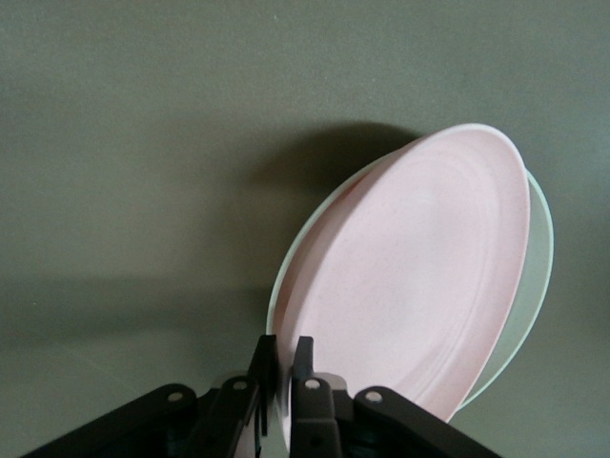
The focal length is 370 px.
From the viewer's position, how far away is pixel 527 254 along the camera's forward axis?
270mm

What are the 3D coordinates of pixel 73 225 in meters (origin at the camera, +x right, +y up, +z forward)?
(-0.103, 0.003, 0.161)

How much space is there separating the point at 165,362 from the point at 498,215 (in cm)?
20.6

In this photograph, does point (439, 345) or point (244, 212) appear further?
point (439, 345)

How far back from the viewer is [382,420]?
0.10m

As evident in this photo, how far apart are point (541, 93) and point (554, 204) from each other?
8.1 centimetres

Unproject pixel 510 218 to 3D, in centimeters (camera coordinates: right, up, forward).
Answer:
(12.1, 0.9, 22.0)

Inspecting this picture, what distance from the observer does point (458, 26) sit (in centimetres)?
19.0

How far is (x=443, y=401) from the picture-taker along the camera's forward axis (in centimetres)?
24.1

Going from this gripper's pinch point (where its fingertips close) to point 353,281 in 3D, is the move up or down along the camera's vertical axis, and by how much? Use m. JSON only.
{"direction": "up", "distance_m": 0.038}

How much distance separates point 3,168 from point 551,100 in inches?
11.39

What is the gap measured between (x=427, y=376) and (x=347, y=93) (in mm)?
181

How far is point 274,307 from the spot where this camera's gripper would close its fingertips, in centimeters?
2.9

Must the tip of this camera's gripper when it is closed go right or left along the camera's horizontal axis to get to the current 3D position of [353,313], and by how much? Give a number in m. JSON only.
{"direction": "right", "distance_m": 0.034}

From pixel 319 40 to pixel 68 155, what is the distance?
0.396 feet

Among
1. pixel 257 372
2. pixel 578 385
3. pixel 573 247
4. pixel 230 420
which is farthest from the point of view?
pixel 578 385

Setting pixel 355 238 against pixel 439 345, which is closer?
pixel 355 238

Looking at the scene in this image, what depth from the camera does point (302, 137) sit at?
18.2 cm

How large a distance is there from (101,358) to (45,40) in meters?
0.14

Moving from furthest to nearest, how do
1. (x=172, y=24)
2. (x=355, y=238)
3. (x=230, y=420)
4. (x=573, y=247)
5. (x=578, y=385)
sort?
(x=578, y=385) > (x=573, y=247) > (x=355, y=238) > (x=172, y=24) > (x=230, y=420)

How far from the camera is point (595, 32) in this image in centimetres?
22.1

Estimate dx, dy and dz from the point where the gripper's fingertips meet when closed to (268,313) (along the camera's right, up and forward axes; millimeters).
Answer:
(-11, 18, 38)

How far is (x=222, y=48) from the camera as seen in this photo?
6.22 inches

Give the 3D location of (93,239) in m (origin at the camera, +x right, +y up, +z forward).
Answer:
(-0.097, -0.003, 0.166)

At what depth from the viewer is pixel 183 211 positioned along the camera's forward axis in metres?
0.17

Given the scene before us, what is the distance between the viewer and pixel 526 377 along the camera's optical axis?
31.7cm

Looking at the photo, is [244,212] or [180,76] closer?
[180,76]
